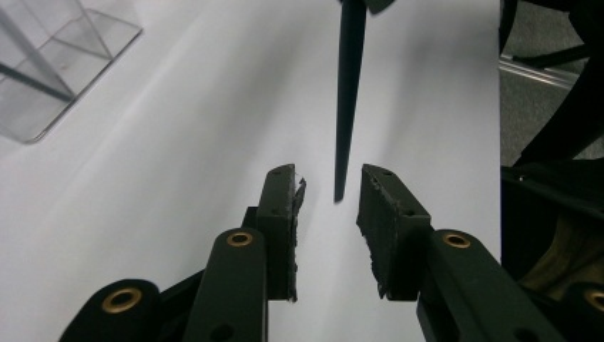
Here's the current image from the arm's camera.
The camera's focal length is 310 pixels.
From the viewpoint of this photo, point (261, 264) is 6.3 centimeters away.
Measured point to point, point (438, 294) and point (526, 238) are 31.8 centimeters apart.
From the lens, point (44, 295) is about 16.7 centimeters away.
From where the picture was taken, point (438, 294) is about 7.0 centimeters away.
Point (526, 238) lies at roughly 31.5 centimeters from the camera.
